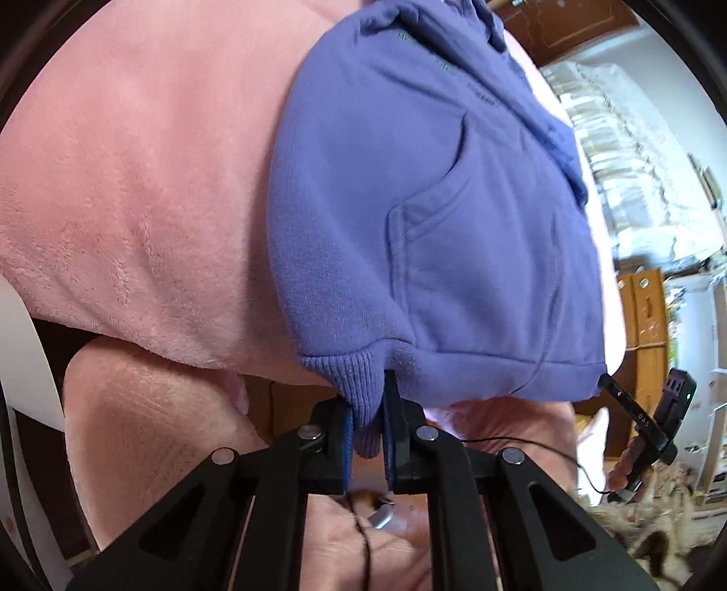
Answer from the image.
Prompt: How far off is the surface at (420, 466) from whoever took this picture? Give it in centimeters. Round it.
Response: 7

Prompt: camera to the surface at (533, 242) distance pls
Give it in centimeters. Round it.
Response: 21

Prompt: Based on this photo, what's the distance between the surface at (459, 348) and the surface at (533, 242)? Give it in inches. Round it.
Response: 5

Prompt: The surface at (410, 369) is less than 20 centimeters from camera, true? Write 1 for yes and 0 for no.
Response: 1

